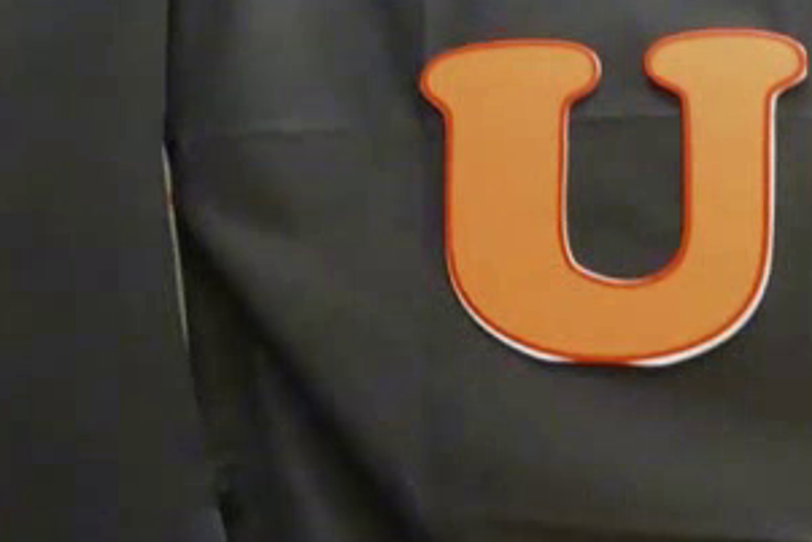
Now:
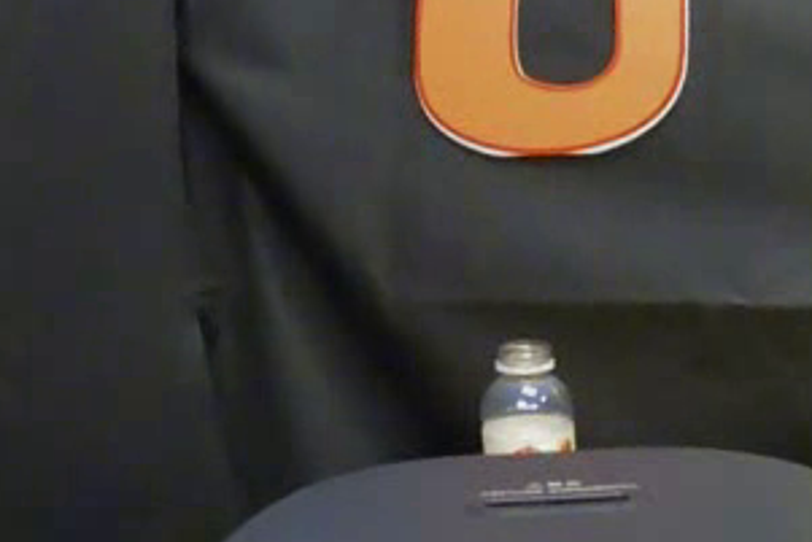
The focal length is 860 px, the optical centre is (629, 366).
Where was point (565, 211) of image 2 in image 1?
[625, 428]
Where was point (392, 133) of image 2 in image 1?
[425, 321]
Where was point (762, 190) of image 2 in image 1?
out of view
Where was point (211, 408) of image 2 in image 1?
out of view
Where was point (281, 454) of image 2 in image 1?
out of view
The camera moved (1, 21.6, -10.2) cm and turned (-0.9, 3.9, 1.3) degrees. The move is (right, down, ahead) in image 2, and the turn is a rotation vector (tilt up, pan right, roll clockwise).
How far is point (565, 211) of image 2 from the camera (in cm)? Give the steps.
Match in image 1: (625, 428)
Lens distortion: too large to triangulate
Depth by eye ≈ 81.1 cm
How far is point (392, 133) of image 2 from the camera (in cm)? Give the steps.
Match in image 1: (425, 321)
Lens distortion: too large to triangulate
Depth by eye ≈ 82.3 cm
